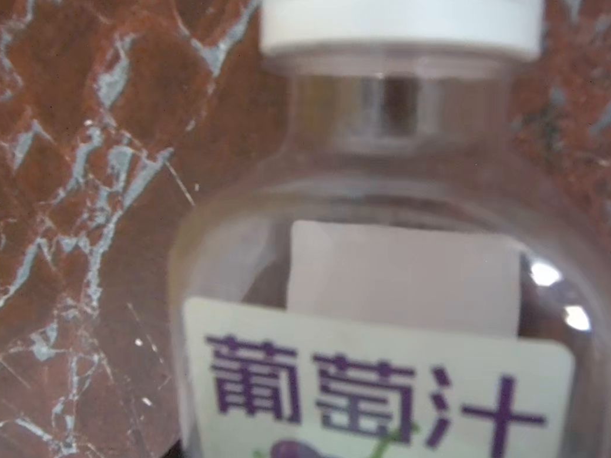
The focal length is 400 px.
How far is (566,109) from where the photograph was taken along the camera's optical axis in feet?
0.232

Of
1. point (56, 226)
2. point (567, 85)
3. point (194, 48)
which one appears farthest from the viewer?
point (56, 226)

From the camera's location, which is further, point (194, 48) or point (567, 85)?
point (194, 48)

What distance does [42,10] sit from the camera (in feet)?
0.354

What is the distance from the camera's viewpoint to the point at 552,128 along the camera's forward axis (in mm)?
73

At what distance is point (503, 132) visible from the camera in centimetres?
7.6

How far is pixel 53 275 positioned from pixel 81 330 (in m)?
0.017

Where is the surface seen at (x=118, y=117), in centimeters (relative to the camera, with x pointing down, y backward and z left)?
(-2.7, -10.8, 4.6)

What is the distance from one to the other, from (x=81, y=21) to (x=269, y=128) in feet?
0.173

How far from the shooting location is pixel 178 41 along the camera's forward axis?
97mm

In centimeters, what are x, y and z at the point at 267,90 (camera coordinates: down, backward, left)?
(-3.0, -9.2, 0.8)

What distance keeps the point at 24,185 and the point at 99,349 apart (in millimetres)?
49

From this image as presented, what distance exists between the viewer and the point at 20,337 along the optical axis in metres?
0.143

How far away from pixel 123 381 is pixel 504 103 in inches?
5.07

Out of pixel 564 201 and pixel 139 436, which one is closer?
pixel 564 201

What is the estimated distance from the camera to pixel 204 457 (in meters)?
0.066

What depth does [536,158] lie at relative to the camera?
75 millimetres
